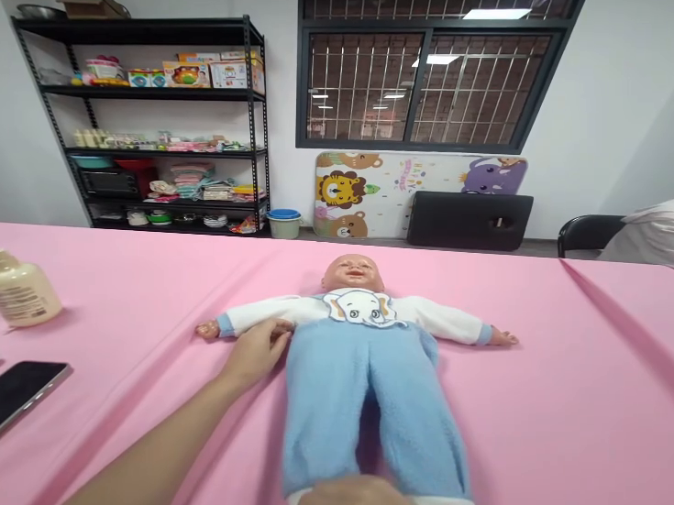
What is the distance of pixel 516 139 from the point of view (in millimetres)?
2321

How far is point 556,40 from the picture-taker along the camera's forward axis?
172.7cm

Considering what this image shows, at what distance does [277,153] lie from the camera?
212.6cm

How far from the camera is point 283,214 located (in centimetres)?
226.3

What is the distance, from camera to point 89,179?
217.7 centimetres

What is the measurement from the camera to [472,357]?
1.598 feet

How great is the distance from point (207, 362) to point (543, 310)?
62.4 centimetres

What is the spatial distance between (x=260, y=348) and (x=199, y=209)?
2.238 metres

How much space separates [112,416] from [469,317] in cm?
51.3

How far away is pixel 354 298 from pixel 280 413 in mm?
213

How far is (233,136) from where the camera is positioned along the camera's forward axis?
1.993m

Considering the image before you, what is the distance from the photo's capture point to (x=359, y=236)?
2.514m

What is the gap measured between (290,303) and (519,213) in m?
2.709

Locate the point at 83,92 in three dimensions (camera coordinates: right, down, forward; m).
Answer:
(-1.823, -1.525, 1.819)

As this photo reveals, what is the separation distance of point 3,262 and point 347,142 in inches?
83.06

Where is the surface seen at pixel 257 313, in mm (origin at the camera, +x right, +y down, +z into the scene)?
(-131, 130, 479)

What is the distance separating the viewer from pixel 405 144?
2.209 m

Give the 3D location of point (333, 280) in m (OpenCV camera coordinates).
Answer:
(-0.008, 0.065, 0.529)
